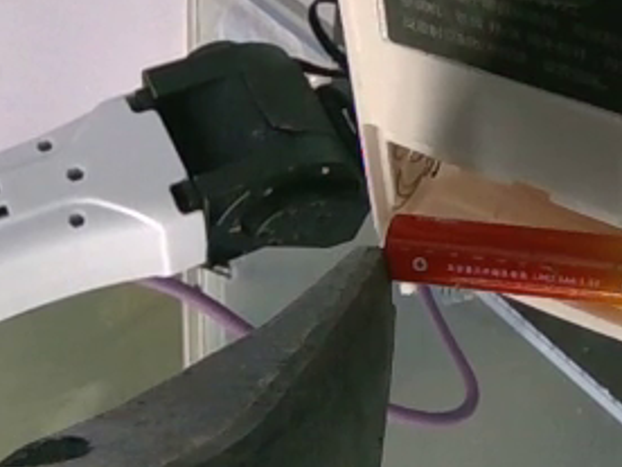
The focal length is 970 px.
hey which is further back, the point at (x=451, y=382) or the point at (x=230, y=305)
[A] the point at (x=230, y=305)
[B] the point at (x=451, y=382)
A
From the point at (x=152, y=75), how far is the point at (x=451, y=382)?
[A] 16.7 cm
[B] 11.1 cm
[C] 25.3 cm
C
How far away from the viewer does the point at (x=242, y=285) sit?
[A] 17.9 cm
[B] 36.7 cm
[C] 155.3 cm
[D] 75.5 cm
D
Depth to the point at (x=152, y=75), please.
[A] 19.1 cm
[B] 62.4 cm
[C] 42.1 cm
[D] 28.3 cm
C
What's the depth to the point at (x=203, y=57)?
[A] 30.2 cm
[B] 42.8 cm
[C] 60.5 cm
B
The point at (x=505, y=280) vs the point at (x=224, y=208): is the first one nearer the camera?
[A] Yes
[B] No
A
